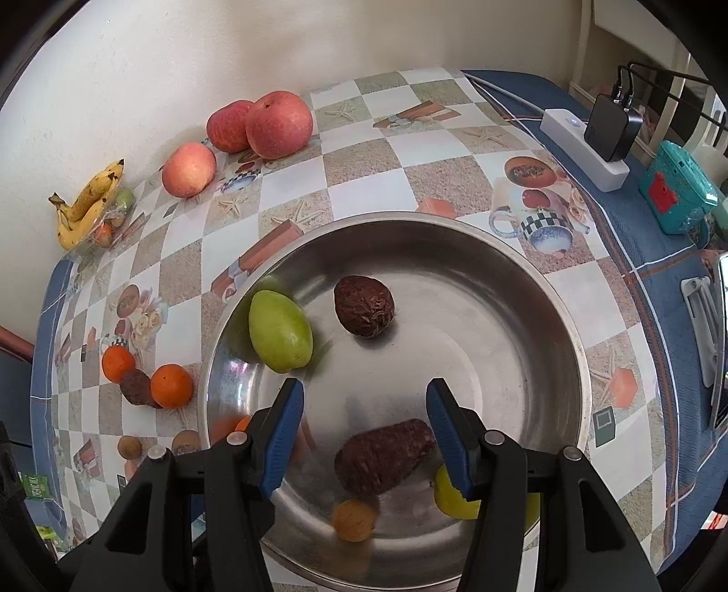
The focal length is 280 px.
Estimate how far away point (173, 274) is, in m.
0.23
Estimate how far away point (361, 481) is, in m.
0.12
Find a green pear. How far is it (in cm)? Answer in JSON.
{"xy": [281, 338], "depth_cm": 15.3}
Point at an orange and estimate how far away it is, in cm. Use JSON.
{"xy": [170, 381], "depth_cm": 16.7}
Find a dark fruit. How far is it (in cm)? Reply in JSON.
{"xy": [362, 301], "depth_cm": 15.8}
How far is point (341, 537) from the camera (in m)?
0.12
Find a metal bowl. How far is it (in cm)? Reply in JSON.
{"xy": [478, 319], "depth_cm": 16.5}
